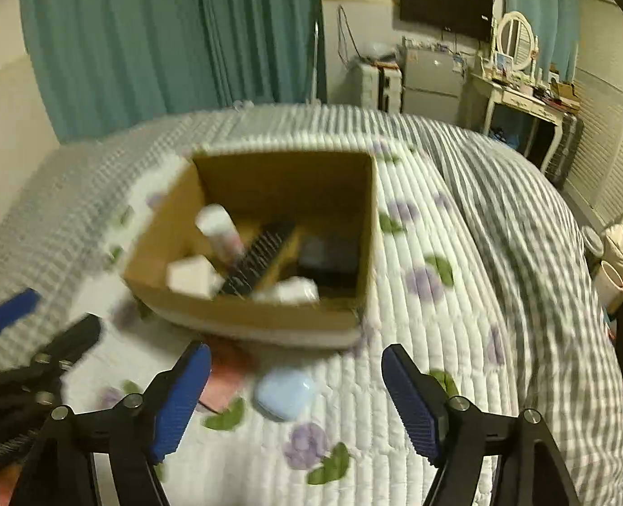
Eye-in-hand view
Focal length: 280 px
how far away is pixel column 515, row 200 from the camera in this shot Approximately 12.6 in.
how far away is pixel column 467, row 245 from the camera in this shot Approximately 12.4 in.
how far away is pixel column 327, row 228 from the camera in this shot Approximately 13.9 in.
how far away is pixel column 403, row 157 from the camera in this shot Approximately 17.8 in.
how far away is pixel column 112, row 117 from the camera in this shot Approximately 38.8 in.
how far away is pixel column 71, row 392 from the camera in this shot Approximately 8.1 in.
